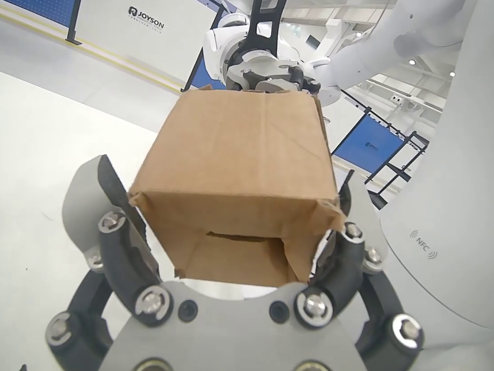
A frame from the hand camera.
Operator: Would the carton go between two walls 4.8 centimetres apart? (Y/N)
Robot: N
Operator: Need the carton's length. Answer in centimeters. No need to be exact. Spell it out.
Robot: ten centimetres
